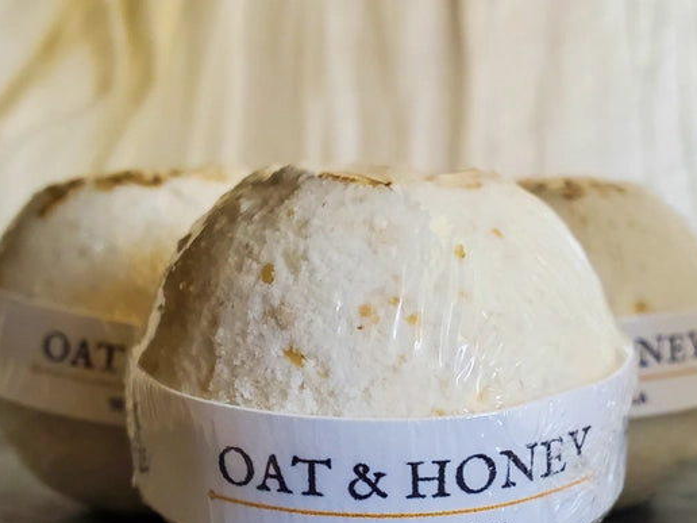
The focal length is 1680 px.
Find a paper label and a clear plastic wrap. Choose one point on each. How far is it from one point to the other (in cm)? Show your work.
Paper label: at (381, 473), depth ~ 22.0 cm
Clear plastic wrap: at (380, 399), depth ~ 22.0 cm
Gap across the image ~ 1.0 cm
Depth gap = 22.0 - 22.0 = 0.0 cm
Total distance = sqrt(gap across the image**2 + depth gap**2) = sqrt(1.0**2 + 0.0**2) = 1.0 cm
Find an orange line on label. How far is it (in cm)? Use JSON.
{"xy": [393, 512], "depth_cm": 22.2}
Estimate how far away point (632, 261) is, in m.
0.283
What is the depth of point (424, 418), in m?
0.220
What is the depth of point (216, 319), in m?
0.227
